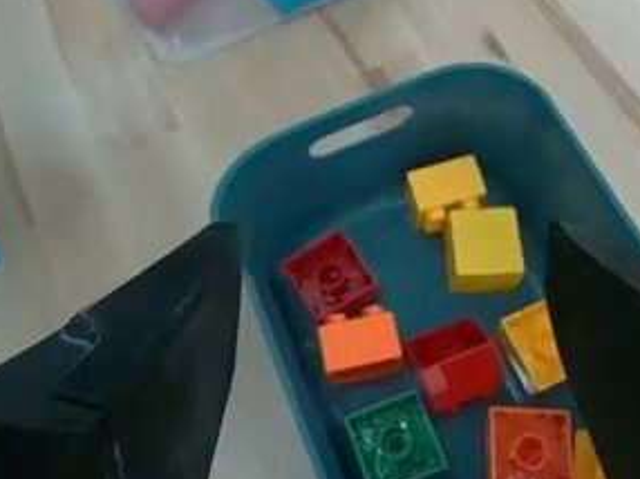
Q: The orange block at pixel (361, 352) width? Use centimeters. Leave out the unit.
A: 3.1
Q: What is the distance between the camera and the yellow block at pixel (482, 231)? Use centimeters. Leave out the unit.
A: 32.0
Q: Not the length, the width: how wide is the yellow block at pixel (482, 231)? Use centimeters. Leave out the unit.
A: 3.3
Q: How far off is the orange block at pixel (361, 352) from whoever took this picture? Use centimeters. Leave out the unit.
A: 29.8
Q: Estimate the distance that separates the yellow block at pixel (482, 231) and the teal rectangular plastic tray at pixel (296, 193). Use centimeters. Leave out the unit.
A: 8.3
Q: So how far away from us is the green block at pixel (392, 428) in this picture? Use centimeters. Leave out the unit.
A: 29.7
